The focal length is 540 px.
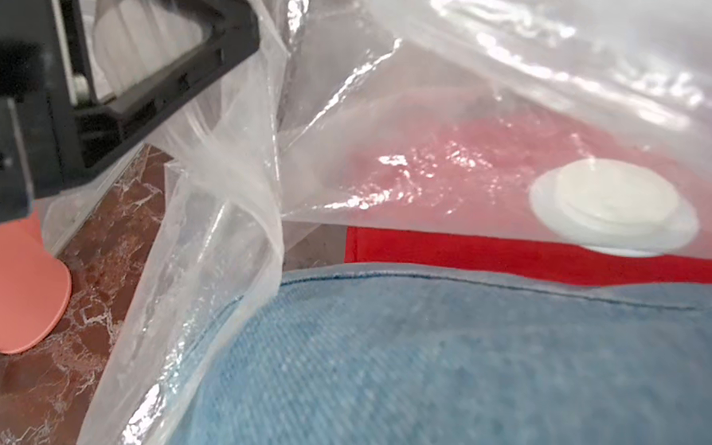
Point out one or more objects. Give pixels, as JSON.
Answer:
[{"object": "white valve disc", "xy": [611, 208]}, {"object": "vacuum bag", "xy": [605, 9]}]

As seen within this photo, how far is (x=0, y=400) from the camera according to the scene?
1.390ft

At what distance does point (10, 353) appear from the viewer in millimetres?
447

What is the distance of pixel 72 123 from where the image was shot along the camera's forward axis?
106mm

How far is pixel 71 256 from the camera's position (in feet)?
1.640

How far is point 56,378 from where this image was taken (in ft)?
1.392

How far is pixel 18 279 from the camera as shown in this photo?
1.384ft

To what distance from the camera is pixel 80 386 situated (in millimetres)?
415
